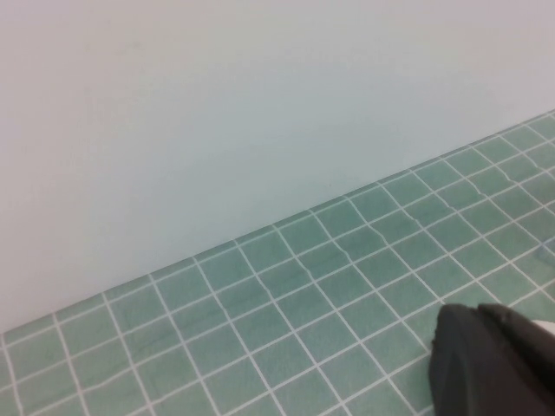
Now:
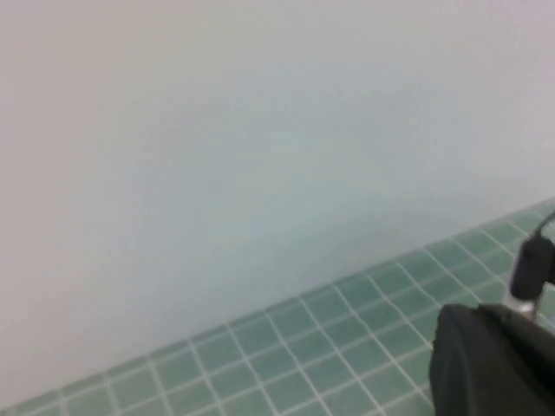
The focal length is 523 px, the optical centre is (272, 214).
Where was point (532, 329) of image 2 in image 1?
on the gripper
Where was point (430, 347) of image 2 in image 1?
[415, 276]
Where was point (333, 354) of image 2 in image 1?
[309, 285]
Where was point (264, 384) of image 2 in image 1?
[234, 320]
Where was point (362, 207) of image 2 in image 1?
[343, 122]
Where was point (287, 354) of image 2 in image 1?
[259, 287]
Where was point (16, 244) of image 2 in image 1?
out of view
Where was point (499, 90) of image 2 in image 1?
out of view
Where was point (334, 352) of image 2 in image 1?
[310, 283]
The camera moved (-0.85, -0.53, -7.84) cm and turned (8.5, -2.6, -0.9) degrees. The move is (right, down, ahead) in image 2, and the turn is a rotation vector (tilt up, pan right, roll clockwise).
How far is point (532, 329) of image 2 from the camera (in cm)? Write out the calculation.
Match in image 1: it moves with the camera, so can't triangulate
Estimated depth ~ 9.9 cm
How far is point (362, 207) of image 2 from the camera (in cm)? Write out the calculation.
Match in image 1: (343, 122)
Lens distortion: small
With the camera's turn undone = (343, 122) rotated by (-8.5, 2.6, 0.9) degrees = (367, 201)
Disparity in y = 201 - 207 = -6 px, too small to triangulate
Estimated depth ~ 63.3 cm
